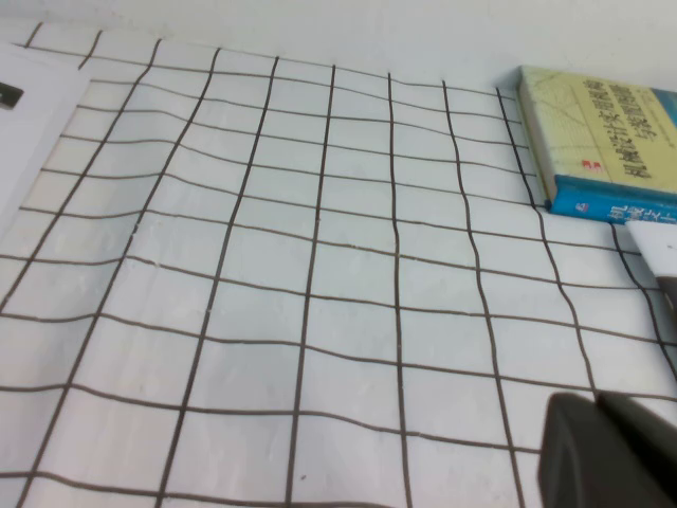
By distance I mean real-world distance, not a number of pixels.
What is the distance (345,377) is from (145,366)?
3.55 inches

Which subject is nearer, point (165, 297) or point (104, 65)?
point (165, 297)

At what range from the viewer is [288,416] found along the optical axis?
277 mm

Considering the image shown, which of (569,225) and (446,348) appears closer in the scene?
(446,348)

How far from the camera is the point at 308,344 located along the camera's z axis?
1.018ft

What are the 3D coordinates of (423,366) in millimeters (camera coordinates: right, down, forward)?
(42, 48, 311)

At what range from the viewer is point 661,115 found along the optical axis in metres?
0.512

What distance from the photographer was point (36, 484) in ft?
0.788

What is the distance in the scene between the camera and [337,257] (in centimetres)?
36.2

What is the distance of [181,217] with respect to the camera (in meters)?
0.367

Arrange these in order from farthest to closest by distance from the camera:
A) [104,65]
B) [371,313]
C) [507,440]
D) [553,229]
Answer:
[104,65] > [553,229] > [371,313] > [507,440]

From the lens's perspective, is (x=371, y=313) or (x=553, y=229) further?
(x=553, y=229)

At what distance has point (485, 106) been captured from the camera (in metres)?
0.537

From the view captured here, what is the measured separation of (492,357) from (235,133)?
0.239 m

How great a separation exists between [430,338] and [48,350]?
179mm

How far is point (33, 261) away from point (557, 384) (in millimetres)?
268

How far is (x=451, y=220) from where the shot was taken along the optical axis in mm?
408

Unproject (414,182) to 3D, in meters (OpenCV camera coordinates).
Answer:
(0.053, -0.058, 0.436)

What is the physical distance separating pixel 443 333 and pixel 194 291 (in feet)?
0.424

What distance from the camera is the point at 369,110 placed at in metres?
0.503

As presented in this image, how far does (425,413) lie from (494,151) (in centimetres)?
25.9

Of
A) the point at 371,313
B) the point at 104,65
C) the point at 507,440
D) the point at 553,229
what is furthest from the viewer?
the point at 104,65

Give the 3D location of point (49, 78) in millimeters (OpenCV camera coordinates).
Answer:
(-206, -136, 466)
